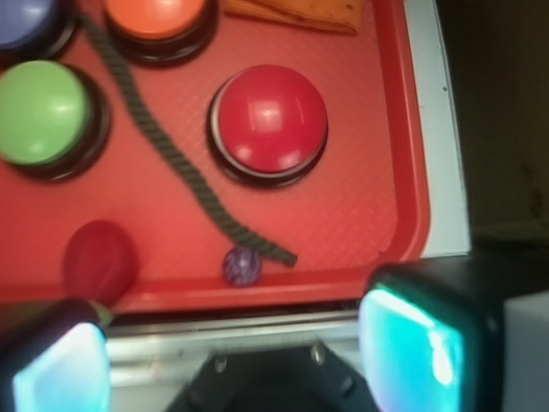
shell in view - false
